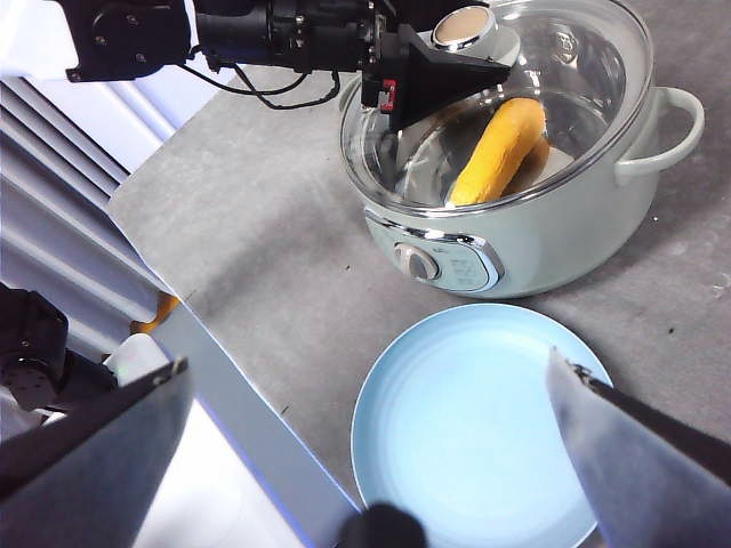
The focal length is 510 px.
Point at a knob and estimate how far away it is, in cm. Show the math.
Position in the image: (415, 262)
Edge pixels: (394, 251), (438, 273)
Span in the image = sqrt((438 - 394)^2 + (273 - 251)^2) = 49 px
True span ≈ 3.9 cm
Depth = focal length * true span / span in the image = 510 * 3.9 / 49 = 40.6 cm
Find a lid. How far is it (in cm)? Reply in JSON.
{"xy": [585, 57], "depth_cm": 41.8}
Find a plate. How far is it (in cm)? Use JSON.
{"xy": [455, 438], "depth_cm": 39.8}
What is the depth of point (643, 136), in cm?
34.1
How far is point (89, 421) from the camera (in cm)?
9.3
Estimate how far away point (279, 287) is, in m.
0.571
